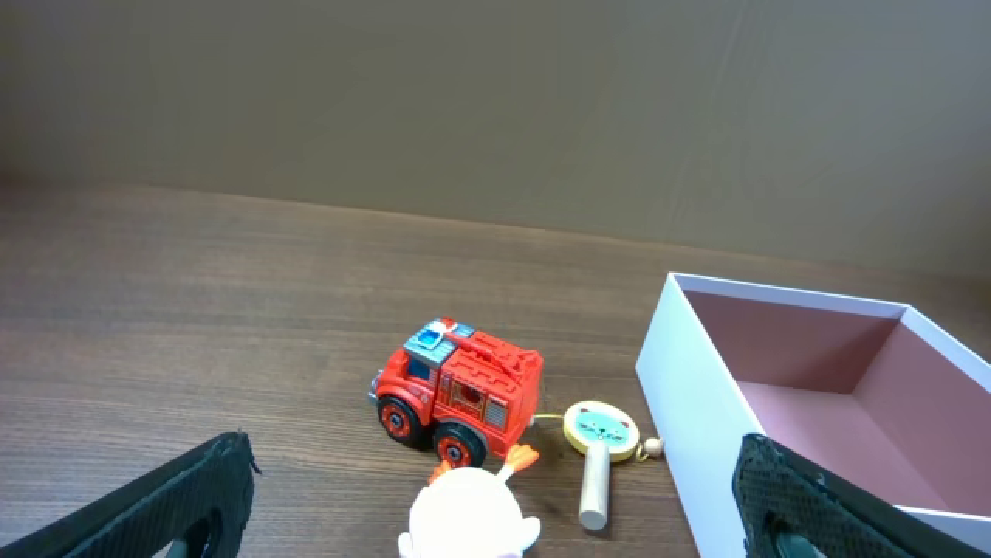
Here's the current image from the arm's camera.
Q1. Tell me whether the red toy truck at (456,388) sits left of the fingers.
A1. Yep

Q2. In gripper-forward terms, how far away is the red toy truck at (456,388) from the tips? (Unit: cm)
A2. Close to 15.8 cm.

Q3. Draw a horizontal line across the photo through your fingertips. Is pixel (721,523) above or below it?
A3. Pixel (721,523) appears below the fingertips in the photo.

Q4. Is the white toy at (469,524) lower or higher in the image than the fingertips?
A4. In the image, the white toy at (469,524) appears lower than the fingertips.

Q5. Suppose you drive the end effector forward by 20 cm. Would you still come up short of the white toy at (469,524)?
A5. Nope

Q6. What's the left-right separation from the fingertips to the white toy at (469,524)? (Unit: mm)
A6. Something like 11 mm to the left.

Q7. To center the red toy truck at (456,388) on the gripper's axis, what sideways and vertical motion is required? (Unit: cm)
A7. It's 2.3 cm to the left and 10.8 cm down in the gripper's frame.

